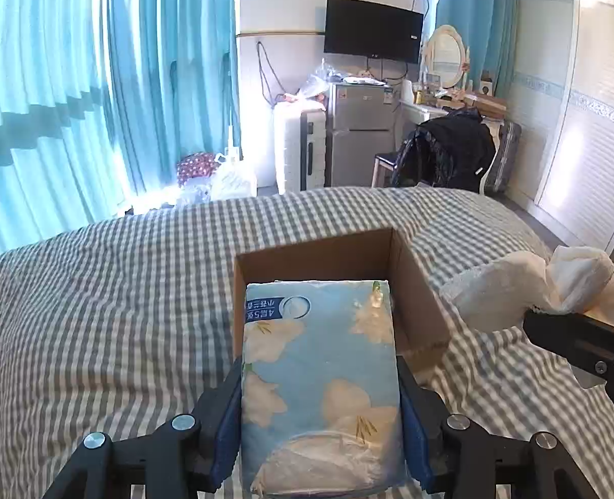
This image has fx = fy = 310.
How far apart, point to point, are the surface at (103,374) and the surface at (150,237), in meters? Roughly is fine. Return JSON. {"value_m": 0.31}
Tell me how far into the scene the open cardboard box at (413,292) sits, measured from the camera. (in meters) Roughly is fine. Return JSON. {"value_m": 0.37}
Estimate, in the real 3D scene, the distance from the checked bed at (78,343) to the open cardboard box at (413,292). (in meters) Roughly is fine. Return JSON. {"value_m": 0.46}
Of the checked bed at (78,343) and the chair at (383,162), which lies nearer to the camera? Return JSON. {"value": "checked bed"}
